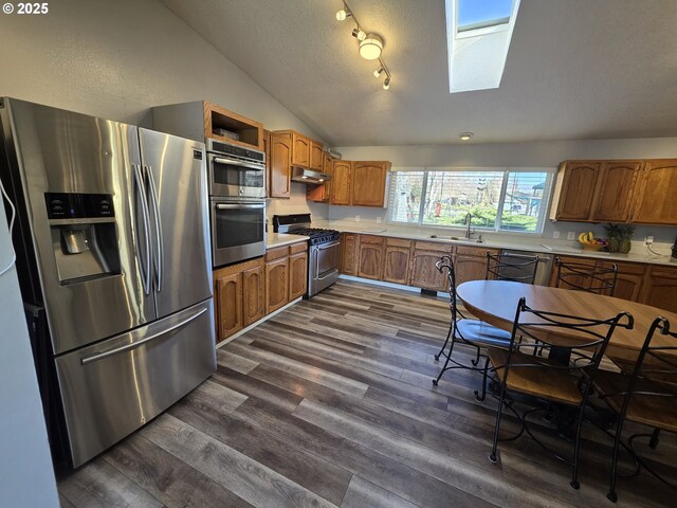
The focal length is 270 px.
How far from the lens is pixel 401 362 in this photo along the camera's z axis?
2.48 metres

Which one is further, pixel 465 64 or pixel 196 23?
pixel 465 64

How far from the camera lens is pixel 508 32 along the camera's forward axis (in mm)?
2643

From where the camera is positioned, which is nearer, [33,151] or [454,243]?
[33,151]

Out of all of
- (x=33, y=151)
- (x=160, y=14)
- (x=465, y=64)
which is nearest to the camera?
(x=33, y=151)

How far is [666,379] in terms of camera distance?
1.90 metres

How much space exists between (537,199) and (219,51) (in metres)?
4.69

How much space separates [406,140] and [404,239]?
1.71 metres

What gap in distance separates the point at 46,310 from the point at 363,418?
6.02 ft

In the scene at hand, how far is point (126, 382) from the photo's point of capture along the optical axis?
1550 mm

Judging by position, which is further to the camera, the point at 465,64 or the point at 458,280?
the point at 458,280

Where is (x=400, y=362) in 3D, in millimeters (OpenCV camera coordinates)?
(574, 1006, 2477)

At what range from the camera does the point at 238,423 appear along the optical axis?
1734mm

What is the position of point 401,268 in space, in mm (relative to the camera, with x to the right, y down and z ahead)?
(1052, 239, 4461)

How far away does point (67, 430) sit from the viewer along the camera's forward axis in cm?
133

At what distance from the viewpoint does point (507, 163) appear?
4164 millimetres

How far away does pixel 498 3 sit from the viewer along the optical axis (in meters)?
2.53

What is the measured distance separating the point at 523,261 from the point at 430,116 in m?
2.36

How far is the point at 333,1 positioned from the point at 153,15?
150 centimetres

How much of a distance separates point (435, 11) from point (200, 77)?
2.26 meters

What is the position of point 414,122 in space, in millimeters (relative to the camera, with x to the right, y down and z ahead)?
(1116, -1944, 3938)

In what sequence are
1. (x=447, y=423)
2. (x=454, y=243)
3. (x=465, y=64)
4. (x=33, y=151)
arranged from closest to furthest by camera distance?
(x=33, y=151) < (x=447, y=423) < (x=465, y=64) < (x=454, y=243)

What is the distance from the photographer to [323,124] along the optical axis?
174 inches
